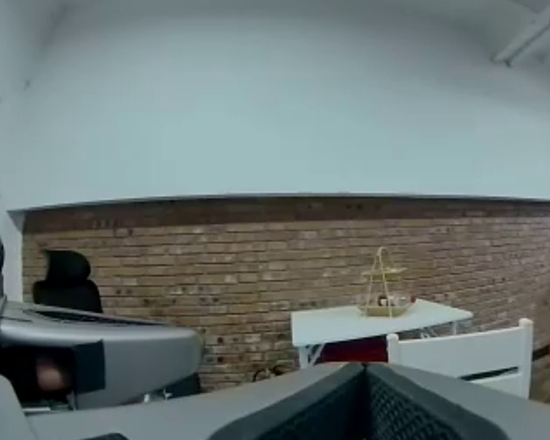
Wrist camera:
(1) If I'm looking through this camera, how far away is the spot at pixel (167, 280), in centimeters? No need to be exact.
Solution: 159 cm.
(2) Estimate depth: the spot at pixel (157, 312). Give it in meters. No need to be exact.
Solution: 1.56 m.
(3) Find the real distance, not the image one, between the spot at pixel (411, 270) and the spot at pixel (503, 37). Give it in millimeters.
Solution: 2454 mm.
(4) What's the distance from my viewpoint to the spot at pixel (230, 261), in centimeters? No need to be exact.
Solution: 159 cm.
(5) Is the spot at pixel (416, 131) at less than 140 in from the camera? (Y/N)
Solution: Y.
